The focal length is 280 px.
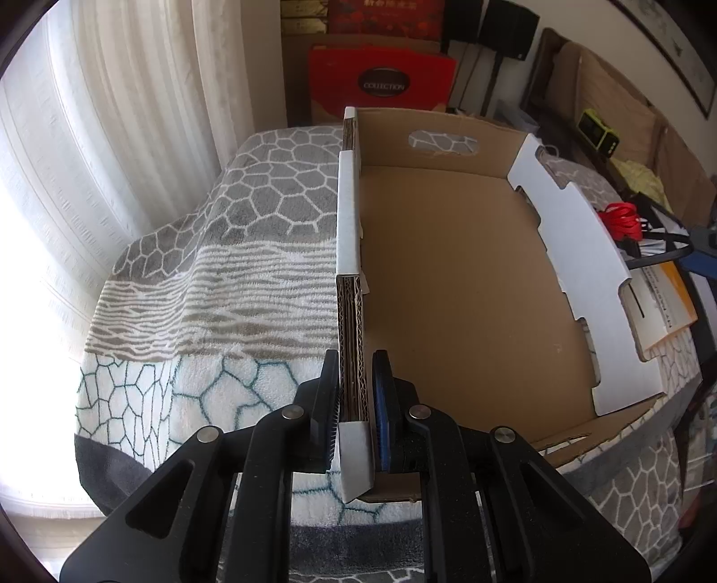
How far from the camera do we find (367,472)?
6.5 cm

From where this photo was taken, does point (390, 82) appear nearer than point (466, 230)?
No

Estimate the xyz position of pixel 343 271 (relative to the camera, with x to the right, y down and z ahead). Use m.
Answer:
(-0.005, -0.007, 0.107)

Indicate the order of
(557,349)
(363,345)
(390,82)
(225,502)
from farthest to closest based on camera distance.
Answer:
(390,82) > (557,349) > (363,345) > (225,502)

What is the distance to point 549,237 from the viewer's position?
0.193 m

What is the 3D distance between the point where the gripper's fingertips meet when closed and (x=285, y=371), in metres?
0.044

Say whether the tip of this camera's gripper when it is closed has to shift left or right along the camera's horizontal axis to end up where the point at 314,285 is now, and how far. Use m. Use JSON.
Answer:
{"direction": "left", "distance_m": 0.027}

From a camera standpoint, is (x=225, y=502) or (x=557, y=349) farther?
(x=557, y=349)

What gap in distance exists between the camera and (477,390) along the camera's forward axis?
138 millimetres

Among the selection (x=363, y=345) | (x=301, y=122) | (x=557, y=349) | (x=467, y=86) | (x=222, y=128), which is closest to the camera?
(x=363, y=345)

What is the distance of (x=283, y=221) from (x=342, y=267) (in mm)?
119

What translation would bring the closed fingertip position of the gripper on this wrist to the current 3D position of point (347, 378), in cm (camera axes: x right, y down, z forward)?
(-0.3, -0.3, -3.5)

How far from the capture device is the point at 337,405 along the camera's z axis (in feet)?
0.287

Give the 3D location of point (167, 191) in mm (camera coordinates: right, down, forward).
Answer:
(-257, -133, 294)

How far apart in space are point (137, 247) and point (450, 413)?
1.152 feet

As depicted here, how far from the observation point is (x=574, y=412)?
0.412 feet

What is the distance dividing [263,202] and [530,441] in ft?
0.859

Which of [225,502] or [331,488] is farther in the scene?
[331,488]

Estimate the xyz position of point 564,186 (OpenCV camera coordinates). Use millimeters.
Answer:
(172, -85, 170)

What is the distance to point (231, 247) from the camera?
0.192m

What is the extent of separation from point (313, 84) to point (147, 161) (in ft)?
1.300

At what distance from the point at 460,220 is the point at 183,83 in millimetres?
329

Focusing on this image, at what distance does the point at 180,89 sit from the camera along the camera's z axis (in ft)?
0.671

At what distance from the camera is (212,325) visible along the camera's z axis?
0.159 m

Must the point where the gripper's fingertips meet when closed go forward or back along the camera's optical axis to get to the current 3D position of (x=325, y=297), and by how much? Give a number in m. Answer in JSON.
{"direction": "forward", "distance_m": 0.042}

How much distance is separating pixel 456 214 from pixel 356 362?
163mm

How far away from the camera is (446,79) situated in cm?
47.4
